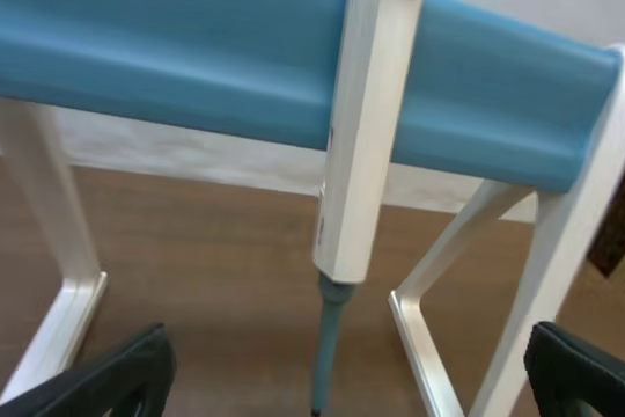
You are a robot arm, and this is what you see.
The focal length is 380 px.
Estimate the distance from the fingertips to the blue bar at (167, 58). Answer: 12.0 cm.
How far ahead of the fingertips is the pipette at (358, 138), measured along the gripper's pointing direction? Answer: 5.5 cm.
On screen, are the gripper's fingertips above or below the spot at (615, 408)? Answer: Above.
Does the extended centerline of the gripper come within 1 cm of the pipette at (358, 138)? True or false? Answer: False.
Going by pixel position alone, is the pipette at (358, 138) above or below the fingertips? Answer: Above.
